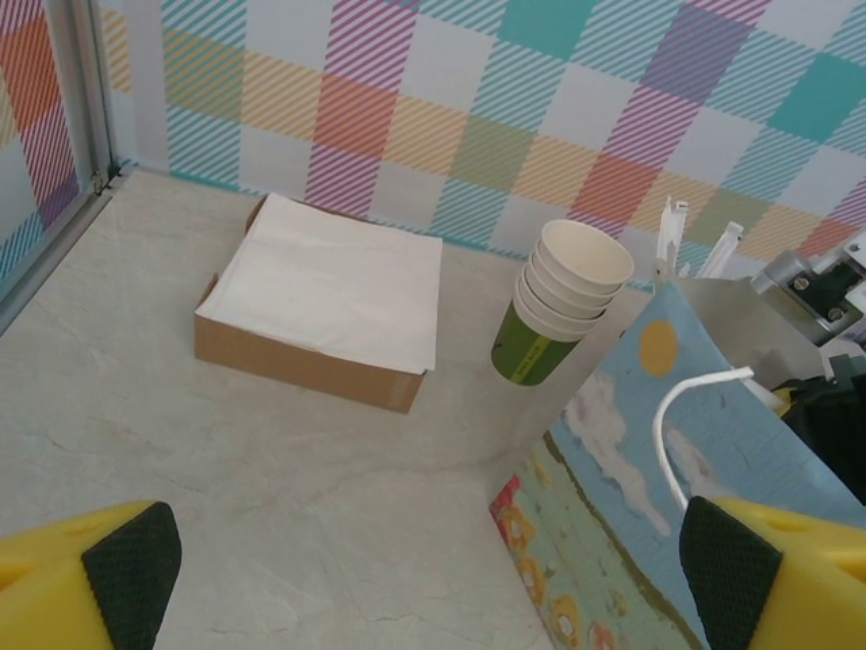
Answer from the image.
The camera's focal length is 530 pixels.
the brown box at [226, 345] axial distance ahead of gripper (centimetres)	34.3
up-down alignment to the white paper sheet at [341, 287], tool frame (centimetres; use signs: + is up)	-11.9
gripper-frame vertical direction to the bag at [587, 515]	down
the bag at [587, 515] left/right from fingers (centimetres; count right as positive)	10.4
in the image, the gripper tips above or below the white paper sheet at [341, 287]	below
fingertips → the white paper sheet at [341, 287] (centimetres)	43.4
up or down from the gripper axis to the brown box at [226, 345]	down
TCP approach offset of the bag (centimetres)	18.4
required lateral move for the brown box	left
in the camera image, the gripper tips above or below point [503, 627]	above
